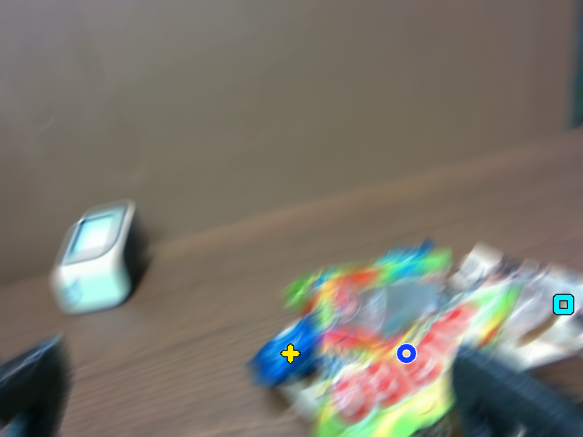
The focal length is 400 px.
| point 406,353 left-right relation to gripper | right |
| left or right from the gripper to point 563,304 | right |
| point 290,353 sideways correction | right by 2.5 centimetres |
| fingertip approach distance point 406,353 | 10.7 centimetres |
